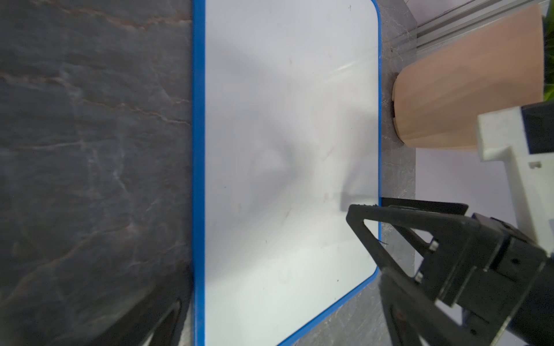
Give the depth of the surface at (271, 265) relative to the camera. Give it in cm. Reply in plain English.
The distance from the camera to the surface at (271, 265) is 13.0 centimetres.
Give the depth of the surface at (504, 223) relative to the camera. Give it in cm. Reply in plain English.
The distance from the camera to the surface at (504, 223) is 12.8 centimetres.
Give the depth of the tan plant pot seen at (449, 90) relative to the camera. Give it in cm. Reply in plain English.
The distance from the camera to the tan plant pot seen at (449, 90) is 20.3 centimetres.
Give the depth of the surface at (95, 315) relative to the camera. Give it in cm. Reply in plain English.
The distance from the camera to the surface at (95, 315) is 7.7 centimetres.
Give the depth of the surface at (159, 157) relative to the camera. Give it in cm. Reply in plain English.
The distance from the camera to the surface at (159, 157) is 9.1 centimetres.
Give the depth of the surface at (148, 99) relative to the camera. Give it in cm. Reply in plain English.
The distance from the camera to the surface at (148, 99) is 8.8 centimetres.
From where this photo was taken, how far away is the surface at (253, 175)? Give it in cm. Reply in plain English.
The camera is separated from the surface at (253, 175) by 12.0 centimetres.
